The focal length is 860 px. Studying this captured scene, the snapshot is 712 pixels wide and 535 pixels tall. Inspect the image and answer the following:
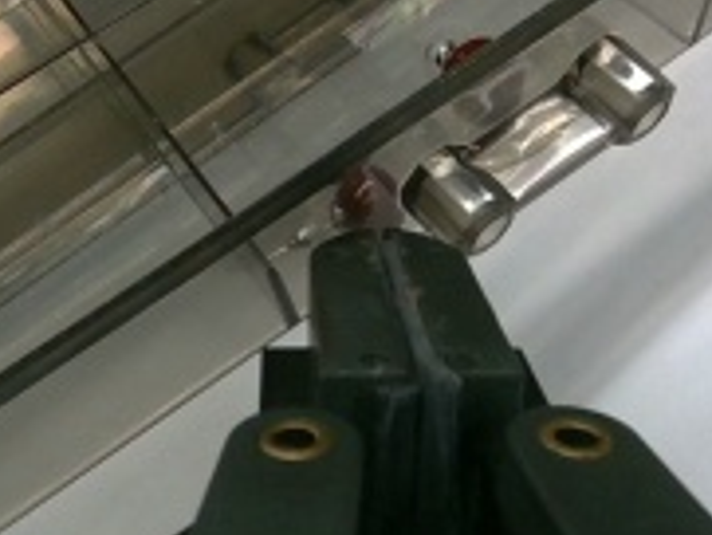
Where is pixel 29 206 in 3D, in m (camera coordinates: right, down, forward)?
(-0.063, -0.012, 0.160)

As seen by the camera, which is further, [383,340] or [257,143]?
[257,143]

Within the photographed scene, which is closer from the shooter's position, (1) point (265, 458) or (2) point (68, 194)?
(1) point (265, 458)

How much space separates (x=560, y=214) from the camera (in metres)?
0.160

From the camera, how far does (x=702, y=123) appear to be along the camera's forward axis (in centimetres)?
16.5

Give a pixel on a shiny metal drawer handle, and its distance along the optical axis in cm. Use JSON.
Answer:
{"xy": [540, 143], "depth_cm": 10.0}

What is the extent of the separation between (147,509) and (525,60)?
96 millimetres

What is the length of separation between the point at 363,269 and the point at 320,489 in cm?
3.5

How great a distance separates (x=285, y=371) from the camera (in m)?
0.084

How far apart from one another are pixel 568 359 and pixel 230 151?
0.078m

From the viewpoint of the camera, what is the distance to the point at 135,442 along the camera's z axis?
0.490 ft

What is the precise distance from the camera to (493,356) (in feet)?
0.260

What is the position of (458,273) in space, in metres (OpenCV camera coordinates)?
(0.011, 0.001, 0.093)

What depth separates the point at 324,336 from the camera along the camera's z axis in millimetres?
82

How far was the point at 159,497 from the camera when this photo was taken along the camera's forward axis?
0.144 meters

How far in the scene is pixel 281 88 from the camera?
172 mm

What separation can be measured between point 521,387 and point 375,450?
0.014m

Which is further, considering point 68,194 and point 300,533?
point 68,194
